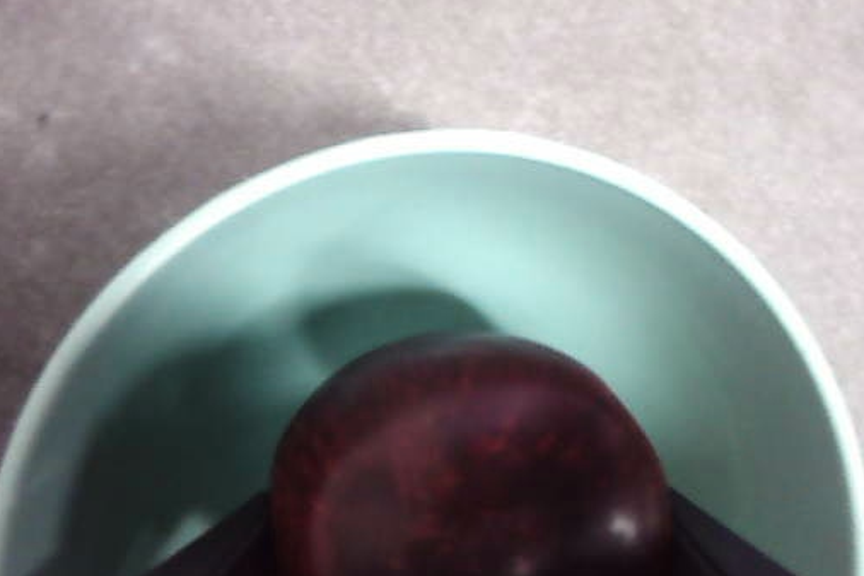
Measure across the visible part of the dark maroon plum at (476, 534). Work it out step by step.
Real size ≈ 5.4 cm
Opposite edges: (275, 534), (668, 534)
Size in the image = 668 - 275 = 393 px
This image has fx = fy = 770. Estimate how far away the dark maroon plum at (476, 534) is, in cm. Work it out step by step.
Depth = focal length × real size / size in the image = 770 × 5.4 / 393 = 10.6 cm
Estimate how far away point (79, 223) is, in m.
0.150
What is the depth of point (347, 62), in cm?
16.4
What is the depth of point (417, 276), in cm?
14.7
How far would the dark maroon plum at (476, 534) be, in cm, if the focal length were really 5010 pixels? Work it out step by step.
Depth = focal length × real size / size in the image = 5010 × 5.4 / 393 = 68.8 cm
